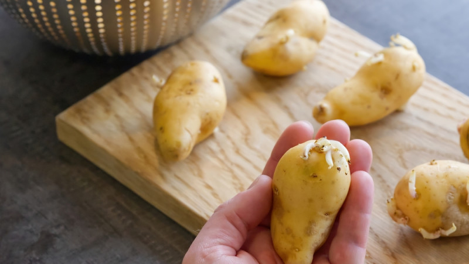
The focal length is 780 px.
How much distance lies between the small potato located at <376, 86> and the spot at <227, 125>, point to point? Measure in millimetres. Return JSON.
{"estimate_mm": 105}
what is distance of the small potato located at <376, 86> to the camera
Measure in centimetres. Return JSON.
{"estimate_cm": 53.0}
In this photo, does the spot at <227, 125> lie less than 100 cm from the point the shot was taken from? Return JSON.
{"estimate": true}
